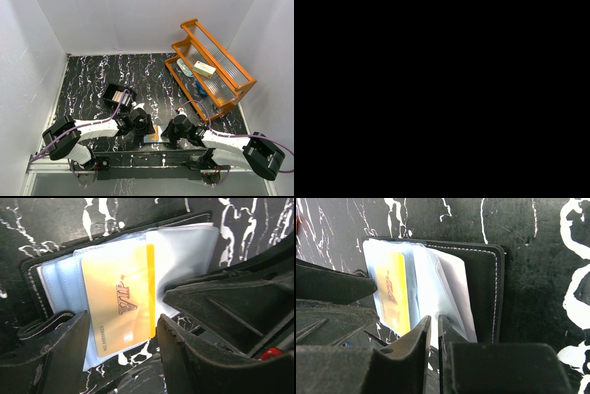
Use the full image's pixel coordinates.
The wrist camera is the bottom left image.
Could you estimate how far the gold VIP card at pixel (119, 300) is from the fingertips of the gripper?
15 mm.
